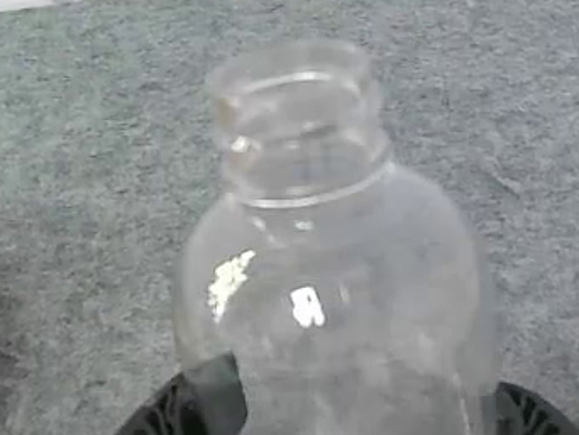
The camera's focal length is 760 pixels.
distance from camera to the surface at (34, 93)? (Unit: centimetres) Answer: approx. 41.9 cm
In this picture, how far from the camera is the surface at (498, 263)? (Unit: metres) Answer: approx. 0.309 m
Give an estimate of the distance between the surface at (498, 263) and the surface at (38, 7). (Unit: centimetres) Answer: approx. 32.4 cm
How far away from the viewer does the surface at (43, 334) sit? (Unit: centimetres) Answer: approx. 30.6 cm
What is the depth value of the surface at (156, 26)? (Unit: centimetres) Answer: approx. 45.8 cm
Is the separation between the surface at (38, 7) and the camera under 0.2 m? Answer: no
